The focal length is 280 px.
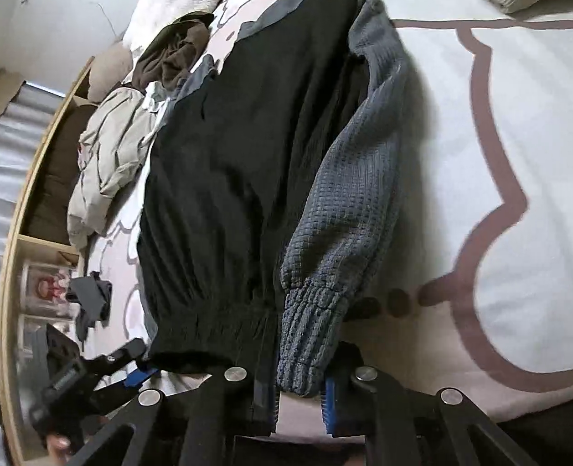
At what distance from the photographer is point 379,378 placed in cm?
7.3

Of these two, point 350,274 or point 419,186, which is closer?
point 350,274

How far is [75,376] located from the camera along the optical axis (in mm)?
182

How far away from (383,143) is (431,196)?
35 mm

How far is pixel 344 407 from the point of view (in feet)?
0.220

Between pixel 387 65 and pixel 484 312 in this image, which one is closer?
pixel 484 312

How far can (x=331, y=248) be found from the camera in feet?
0.356

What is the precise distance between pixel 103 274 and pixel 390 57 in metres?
0.675

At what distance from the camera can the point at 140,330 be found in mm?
335

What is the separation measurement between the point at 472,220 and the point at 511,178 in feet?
0.094

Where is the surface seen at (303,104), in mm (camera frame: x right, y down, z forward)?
(12, -92, 188)

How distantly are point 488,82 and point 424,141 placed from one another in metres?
0.056

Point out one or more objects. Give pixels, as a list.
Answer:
- sweater (243, 163)
- wooden shelf (24, 231)

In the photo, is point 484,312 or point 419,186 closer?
point 484,312

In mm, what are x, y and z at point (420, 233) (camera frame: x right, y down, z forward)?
(64, 0, 123)

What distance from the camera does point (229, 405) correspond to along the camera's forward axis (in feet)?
0.218

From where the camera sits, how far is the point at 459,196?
4.44 inches

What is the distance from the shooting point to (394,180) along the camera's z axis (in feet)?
0.391
